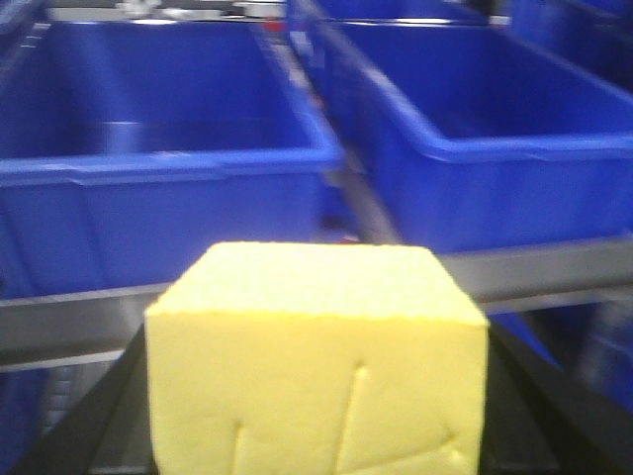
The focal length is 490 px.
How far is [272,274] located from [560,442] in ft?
0.176

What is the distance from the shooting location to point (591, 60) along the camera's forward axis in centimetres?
101.5

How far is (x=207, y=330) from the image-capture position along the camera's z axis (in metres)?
0.078

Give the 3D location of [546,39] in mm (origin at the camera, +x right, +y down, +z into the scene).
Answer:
(510, -404, 1094)

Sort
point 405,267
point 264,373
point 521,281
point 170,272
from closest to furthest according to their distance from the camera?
1. point 264,373
2. point 405,267
3. point 170,272
4. point 521,281

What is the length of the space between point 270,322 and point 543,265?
0.642 metres

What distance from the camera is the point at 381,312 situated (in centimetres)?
8.0

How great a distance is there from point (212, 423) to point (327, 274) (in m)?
0.033

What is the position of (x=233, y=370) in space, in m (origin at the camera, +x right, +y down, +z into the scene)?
(-0.013, 0.024, 0.079)

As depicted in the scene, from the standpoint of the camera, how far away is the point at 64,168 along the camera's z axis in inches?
16.98

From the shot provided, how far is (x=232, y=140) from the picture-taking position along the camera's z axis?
863mm

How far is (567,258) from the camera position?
644 mm

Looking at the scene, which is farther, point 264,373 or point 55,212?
point 55,212

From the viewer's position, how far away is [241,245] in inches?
4.22

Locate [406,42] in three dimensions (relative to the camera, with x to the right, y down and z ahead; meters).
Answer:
(0.171, -0.342, 0.939)

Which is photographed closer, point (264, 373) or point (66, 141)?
point (264, 373)

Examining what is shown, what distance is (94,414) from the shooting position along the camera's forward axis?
0.258 ft

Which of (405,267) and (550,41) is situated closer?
(405,267)

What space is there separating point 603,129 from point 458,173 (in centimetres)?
31.8

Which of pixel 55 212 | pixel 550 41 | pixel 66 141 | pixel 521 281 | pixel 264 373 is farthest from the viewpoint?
pixel 550 41

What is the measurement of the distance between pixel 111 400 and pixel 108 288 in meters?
0.486

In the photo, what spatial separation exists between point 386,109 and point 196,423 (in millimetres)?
562

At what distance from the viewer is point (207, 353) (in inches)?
3.10
